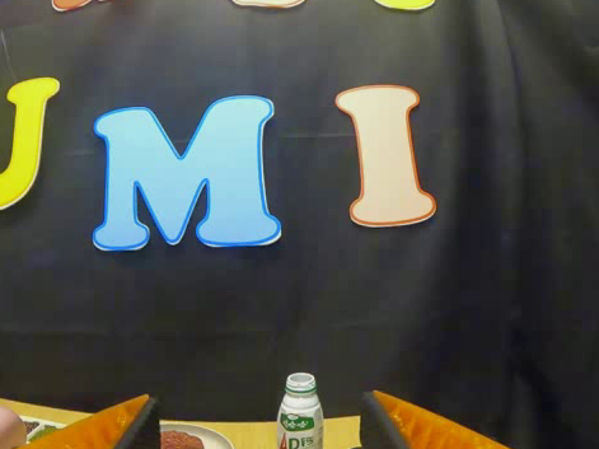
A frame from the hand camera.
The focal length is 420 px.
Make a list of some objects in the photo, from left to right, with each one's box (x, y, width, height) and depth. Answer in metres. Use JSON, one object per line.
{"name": "colorful letter sign", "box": [93, 95, 188, 156], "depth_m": 0.735}
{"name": "colorful letter sign", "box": [336, 85, 100, 141], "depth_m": 0.734}

